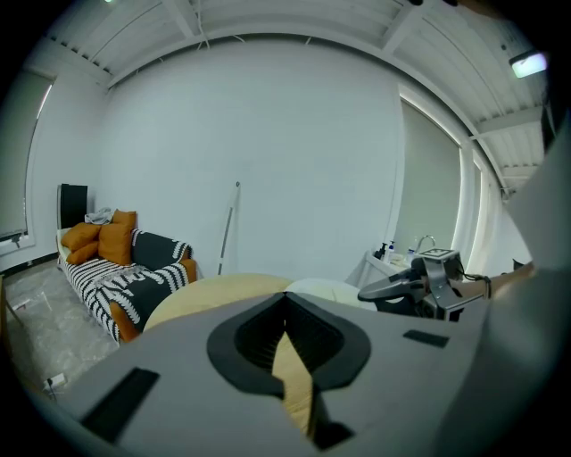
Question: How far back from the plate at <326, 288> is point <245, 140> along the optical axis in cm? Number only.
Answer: 58.6

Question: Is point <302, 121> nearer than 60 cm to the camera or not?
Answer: Nope

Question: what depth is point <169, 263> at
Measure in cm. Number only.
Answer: 79.4

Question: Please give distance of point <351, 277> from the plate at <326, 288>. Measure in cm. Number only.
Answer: 88.7

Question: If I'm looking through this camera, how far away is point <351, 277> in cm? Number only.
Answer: 93.9

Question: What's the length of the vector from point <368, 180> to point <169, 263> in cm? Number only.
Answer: 157.0

